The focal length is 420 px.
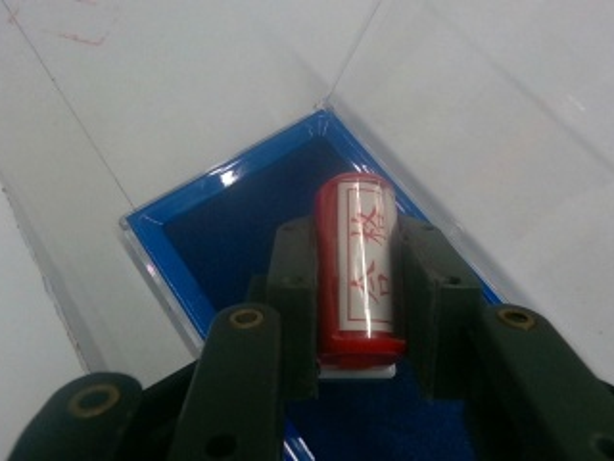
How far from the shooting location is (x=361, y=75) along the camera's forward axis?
0.186 metres

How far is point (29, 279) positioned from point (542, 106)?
216 millimetres

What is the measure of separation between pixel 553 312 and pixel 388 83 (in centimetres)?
11.5

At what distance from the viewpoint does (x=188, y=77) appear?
17.9 centimetres

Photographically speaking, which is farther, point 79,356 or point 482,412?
point 79,356

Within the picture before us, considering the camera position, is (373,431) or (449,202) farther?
(449,202)

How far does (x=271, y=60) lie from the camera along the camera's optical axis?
18.6 cm

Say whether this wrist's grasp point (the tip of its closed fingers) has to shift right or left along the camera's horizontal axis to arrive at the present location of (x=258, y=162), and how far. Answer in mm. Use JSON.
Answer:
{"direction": "left", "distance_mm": 29}

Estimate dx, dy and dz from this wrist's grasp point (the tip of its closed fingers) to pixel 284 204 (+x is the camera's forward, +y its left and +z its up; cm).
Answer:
(2.9, 1.9, 1.7)

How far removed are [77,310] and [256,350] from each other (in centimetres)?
9.9

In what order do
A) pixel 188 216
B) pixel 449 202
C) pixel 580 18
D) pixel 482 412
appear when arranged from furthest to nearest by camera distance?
pixel 580 18, pixel 449 202, pixel 188 216, pixel 482 412

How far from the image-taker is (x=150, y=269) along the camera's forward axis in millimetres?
129

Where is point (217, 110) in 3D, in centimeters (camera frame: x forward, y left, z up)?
(17.3, 3.7, 4.9)

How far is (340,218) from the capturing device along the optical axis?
96mm

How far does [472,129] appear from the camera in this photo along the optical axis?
178 millimetres

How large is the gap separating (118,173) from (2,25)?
95mm

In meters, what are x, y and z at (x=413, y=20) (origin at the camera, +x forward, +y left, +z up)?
(0.204, -0.053, 0.104)

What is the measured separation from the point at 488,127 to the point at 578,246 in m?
0.061

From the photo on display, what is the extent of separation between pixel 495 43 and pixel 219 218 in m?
0.162

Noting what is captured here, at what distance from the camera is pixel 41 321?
5.17 inches

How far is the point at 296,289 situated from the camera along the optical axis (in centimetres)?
7.6

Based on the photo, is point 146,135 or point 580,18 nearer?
point 146,135

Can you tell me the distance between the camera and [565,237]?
16.0cm

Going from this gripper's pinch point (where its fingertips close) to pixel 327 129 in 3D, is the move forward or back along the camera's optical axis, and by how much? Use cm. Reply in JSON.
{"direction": "forward", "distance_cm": 4.0}

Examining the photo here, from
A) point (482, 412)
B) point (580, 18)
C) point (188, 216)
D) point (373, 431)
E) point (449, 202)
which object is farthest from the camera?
point (580, 18)

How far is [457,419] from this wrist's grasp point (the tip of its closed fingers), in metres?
0.056

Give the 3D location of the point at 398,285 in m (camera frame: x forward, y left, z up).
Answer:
(0.090, -0.020, -0.012)
